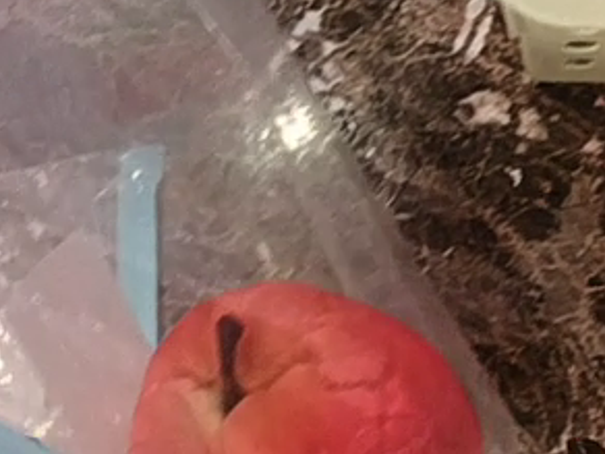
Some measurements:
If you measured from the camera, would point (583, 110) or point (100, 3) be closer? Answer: point (583, 110)
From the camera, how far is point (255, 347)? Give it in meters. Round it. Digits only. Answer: 0.12
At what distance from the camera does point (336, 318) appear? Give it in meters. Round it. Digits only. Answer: 0.12
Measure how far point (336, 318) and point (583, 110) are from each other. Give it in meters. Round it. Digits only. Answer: 0.12
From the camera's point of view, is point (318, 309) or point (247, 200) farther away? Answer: point (247, 200)
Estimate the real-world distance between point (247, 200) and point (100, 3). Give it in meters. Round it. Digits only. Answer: 0.10
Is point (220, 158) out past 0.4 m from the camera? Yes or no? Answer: no
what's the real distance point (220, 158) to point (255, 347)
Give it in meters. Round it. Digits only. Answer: 0.12
